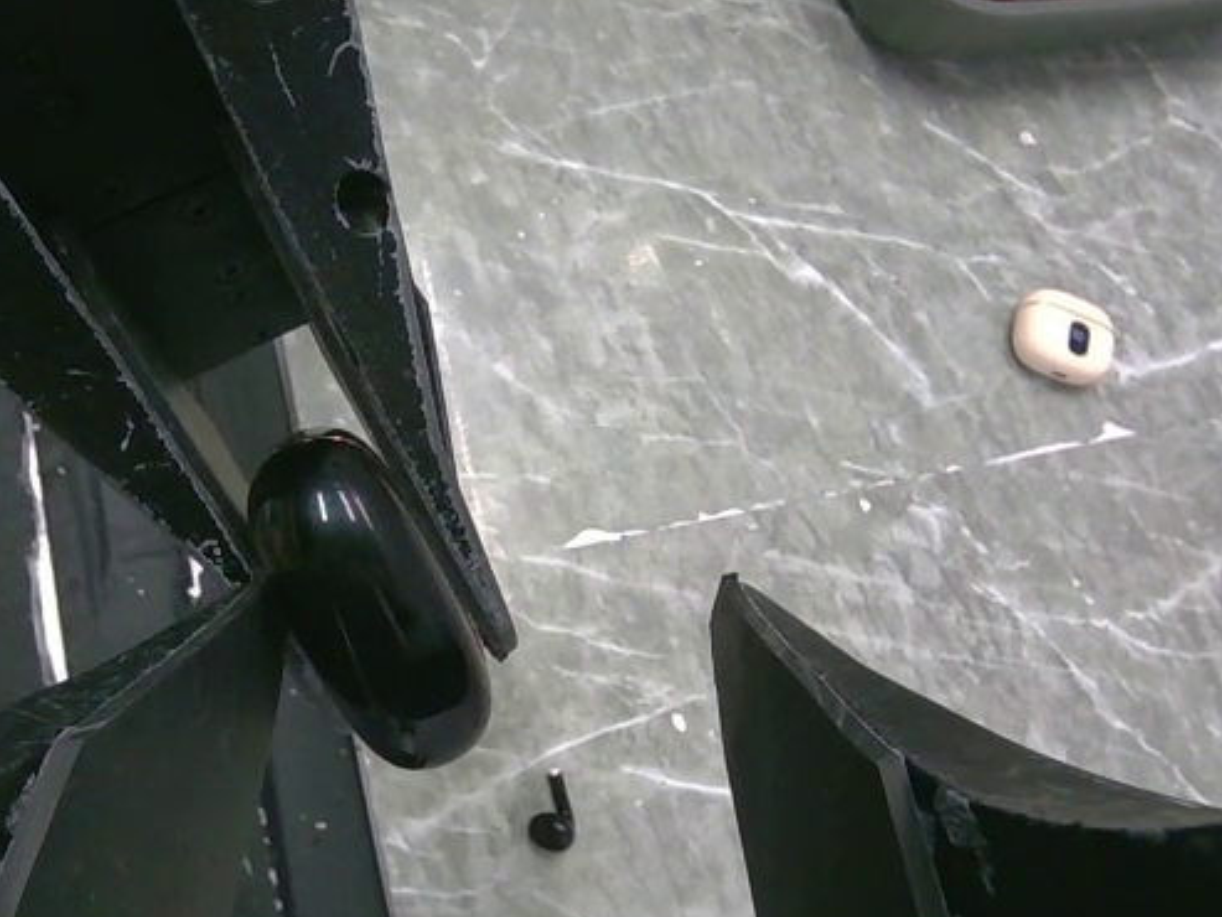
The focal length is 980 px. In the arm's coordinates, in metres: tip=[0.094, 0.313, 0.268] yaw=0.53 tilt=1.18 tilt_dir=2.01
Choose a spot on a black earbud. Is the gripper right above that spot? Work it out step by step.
Black earbud: at (551, 831)
Where the gripper would land: (474, 623)
Offset right in the picture ≈ 0.071 m
Offset up in the picture ≈ -0.045 m
Picture right, in the arm's axes = (cos(yaw), sin(yaw)) = (cos(0.53), sin(0.53)) = (0.863, 0.506)
Picture up, in the arm's axes = (-sin(yaw), cos(yaw)) = (-0.506, 0.863)
Move = offset right × picture right + offset up × picture up = 0.071 × (0.863, 0.506) + (-0.045) × (-0.506, 0.863) = (0.084, -0.003) m
New position = tip + move = (0.094, 0.313) + (0.084, -0.003) = (0.178, 0.310) m
Length of the move = √(0.084² + (-0.003)²) = 0.084 m
Lined up (within 0.02 m)? 0.084 ≥ 0.02, so no
